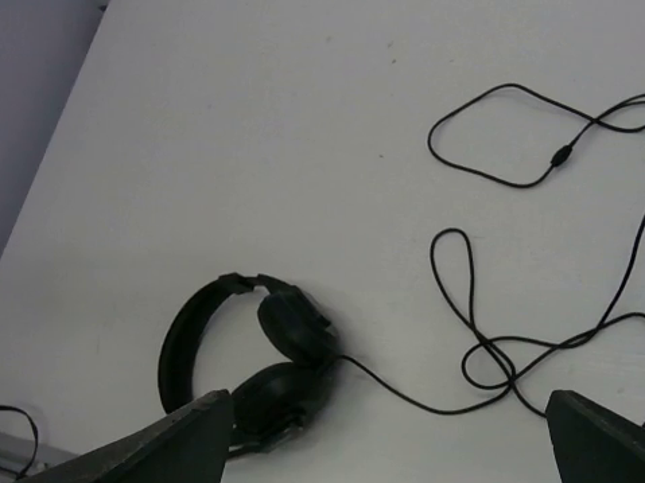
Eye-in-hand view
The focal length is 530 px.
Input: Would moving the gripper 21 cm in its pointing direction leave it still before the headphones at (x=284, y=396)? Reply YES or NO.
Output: NO
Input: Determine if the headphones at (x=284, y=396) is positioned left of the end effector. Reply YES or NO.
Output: YES
